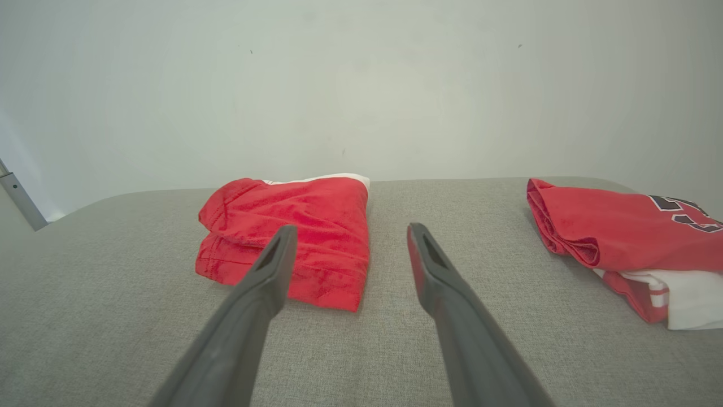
Operator: What distance separates the surface at <264, 164> from the camera?
A: 286 millimeters
B: 456 millimeters
C: 727 millimeters
Robot: C
Operator: Depth estimate for the surface at <376, 159>, please.
A: 431 millimeters
B: 280 millimeters
C: 664 millimeters
D: 182 millimeters
Robot: C
Operator: Of the surface at <571, 147> and the surface at <627, 237>, which sits deeper in the scene?
A: the surface at <571, 147>
B: the surface at <627, 237>
Robot: A
Operator: Looking at this photo, what's the depth of the surface at <281, 331>?
A: 86 millimeters
B: 225 millimeters
C: 139 millimeters
D: 364 millimeters
Robot: B
Operator: Along the viewing direction, how far away is the surface at <455, 245>?
A: 88 millimeters
B: 160 millimeters
C: 528 millimeters
D: 291 millimeters
Robot: D
